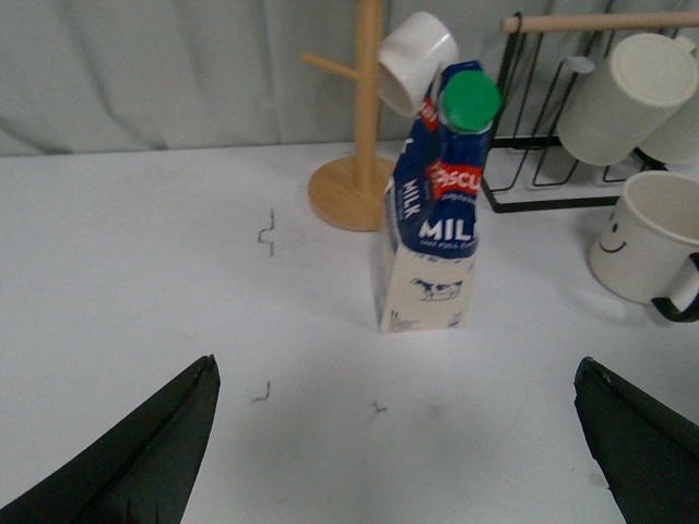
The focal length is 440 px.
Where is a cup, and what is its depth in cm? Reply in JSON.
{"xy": [644, 257], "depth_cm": 35.4}
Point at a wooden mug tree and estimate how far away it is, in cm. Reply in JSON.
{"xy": [345, 190], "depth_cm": 47.8}
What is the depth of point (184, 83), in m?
0.47
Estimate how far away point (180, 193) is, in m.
0.50
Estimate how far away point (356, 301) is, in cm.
39.4
